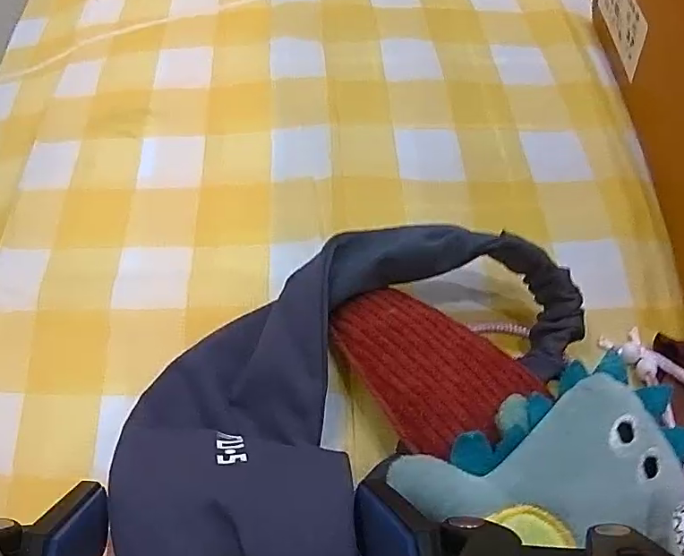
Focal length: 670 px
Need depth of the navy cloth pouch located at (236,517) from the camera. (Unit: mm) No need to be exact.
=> about 134mm
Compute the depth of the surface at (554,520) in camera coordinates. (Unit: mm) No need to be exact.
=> about 160mm
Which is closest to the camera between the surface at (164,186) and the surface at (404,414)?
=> the surface at (404,414)
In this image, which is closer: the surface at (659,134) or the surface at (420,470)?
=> the surface at (420,470)
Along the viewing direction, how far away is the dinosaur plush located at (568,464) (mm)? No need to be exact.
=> about 166mm
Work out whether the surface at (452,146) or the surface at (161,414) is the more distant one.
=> the surface at (452,146)
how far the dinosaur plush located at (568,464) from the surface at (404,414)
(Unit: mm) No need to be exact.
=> about 50mm
